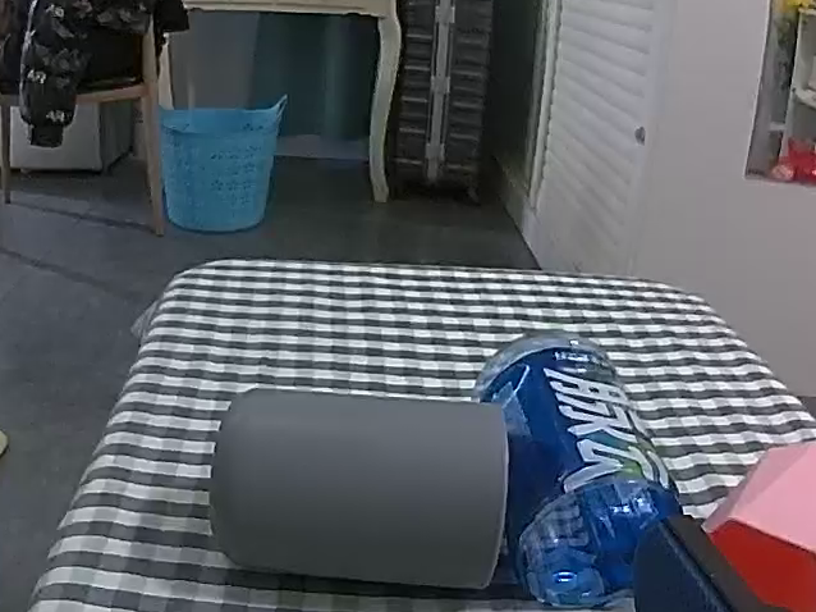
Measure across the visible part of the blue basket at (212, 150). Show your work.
Actual span ≈ 29.1 cm
Edge pixels: (163, 173), (271, 163)
Span in the image = √((271 − 163)² + (173 − 163)²) = 108 px
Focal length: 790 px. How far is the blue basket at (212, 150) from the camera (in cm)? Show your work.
Distance from the camera = focal length × actual span / span in the image = 790 × 29.1 / 108 = 212.9 cm
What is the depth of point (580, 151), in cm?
167.2
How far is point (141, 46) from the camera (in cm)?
185.5
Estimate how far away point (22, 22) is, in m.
1.63
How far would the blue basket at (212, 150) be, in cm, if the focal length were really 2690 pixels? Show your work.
Distance from the camera = focal length × actual span / span in the image = 2690 × 29.1 / 108 = 724.8 cm
